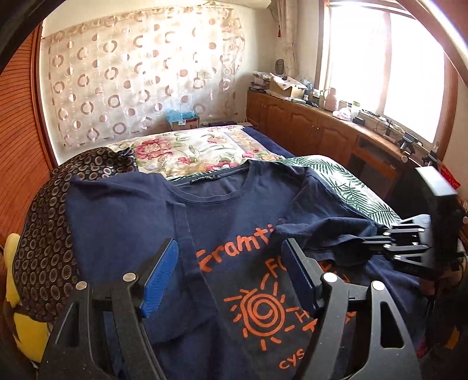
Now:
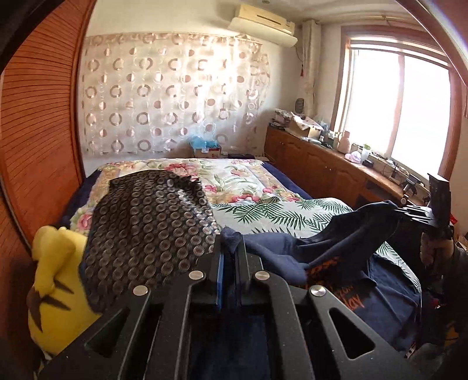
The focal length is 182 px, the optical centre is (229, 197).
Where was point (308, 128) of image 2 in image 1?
[289, 87]
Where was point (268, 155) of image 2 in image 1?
[251, 120]
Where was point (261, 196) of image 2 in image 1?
[239, 162]
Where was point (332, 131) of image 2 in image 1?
[317, 89]
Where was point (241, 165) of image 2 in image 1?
[218, 132]
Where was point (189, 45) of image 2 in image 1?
[154, 20]
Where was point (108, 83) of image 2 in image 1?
[75, 74]
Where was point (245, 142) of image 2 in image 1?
[224, 109]
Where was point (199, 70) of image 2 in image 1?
[166, 42]
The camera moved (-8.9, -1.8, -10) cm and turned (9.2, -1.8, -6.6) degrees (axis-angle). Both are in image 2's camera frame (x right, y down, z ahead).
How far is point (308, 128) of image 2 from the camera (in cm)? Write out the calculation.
In image 1: (289, 87)
Lens distortion: too large to triangulate
Depth by eye ≈ 170.3 cm
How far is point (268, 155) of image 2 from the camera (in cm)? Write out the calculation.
In image 1: (251, 120)
Lens distortion: too large to triangulate
Depth by eye ≈ 233.9 cm
